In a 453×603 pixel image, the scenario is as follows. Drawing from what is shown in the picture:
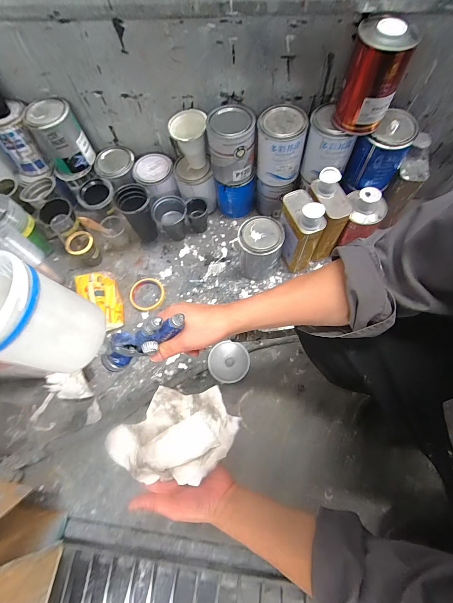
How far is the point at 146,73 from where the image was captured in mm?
651

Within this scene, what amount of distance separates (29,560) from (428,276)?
67.7 cm

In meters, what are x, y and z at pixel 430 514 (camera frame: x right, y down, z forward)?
(0.407, 0.425, 0.546)

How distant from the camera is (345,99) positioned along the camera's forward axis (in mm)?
588

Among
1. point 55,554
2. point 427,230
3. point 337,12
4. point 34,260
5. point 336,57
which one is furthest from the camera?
point 34,260

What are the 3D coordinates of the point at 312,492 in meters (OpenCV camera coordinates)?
(0.185, 0.409, 0.590)

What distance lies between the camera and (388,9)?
1.572ft

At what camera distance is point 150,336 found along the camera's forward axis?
37.0 cm

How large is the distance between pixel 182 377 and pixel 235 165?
52.4 centimetres

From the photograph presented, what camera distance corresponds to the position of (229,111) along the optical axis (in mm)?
661

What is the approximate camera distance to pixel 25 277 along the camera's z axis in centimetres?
23.9

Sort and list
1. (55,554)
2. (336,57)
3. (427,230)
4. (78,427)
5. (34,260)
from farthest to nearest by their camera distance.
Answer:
(34,260) → (78,427) → (336,57) → (55,554) → (427,230)

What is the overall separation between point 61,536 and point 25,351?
0.57 m

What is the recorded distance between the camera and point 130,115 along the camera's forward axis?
2.438 feet

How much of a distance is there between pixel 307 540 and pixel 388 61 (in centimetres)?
75.8

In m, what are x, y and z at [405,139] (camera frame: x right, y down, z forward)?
(0.364, -0.328, 0.593)

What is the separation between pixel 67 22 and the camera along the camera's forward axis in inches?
23.12

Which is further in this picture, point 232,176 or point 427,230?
point 232,176

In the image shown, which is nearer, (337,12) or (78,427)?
(337,12)

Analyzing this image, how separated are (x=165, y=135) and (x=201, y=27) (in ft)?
0.85

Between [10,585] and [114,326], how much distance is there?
49.0cm

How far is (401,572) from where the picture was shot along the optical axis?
25.5cm

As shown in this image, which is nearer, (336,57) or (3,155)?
(336,57)
